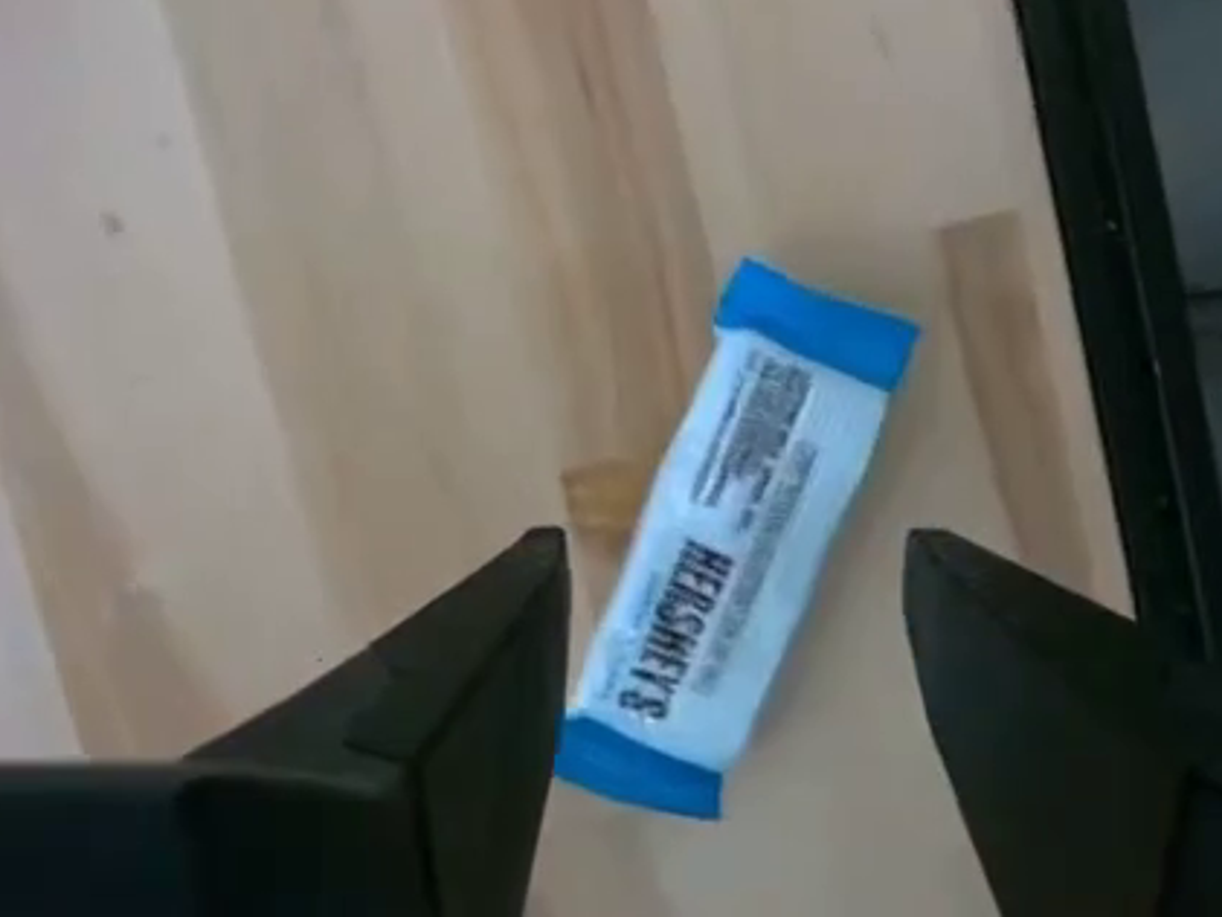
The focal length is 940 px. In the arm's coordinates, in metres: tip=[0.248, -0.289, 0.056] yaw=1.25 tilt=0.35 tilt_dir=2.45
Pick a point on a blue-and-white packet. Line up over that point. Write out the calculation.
Blue-and-white packet: at (738, 578)
Where the gripper would land: (684, 515)
Offset right in the image ≈ 0.009 m
Offset up in the image ≈ -0.011 m
Image right, in the arm's axes = (cos(yaw), sin(yaw)) = (cos(1.25), sin(1.25)) = (0.315, 0.949)
Image up, in the arm's axes = (-sin(yaw), cos(yaw)) = (-0.949, 0.315)
Move = offset right · image right + offset up · image up = 0.009 · (0.315, 0.949) + (-0.011) · (-0.949, 0.315) = (0.013, 0.005) m
Target = tip + move = (0.248, -0.289) + (0.013, 0.005) = (0.261, -0.284) m
Distance to move = √(0.013² + 0.005²) = 0.014 m
Lined up to begin with (within 0.02 m)? 0.014 < 0.02, so yes
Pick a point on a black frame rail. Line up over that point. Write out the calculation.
Black frame rail: at (1107, 309)
Where the gripper would land: (684, 515)
Offset right in the image ≈ 0.078 m
Offset up in the image ≈ 0.034 m
Image right, in the arm's axes = (cos(yaw), sin(yaw)) = (cos(1.25), sin(1.25)) = (0.315, 0.949)
Image up, in the arm's axes = (-sin(yaw), cos(yaw)) = (-0.949, 0.315)
Move = offset right · image right + offset up · image up = 0.078 · (0.315, 0.949) + 0.034 · (-0.949, 0.315) = (-0.008, 0.085) m
Target = tip + move = (0.248, -0.289) + (-0.008, 0.085) = (0.240, -0.204) m
Distance to move = √((-0.008)² + 0.085²) = 0.085 m
Lined up to begin with (within 0.02 m)? 0.085 ≥ 0.02, so no
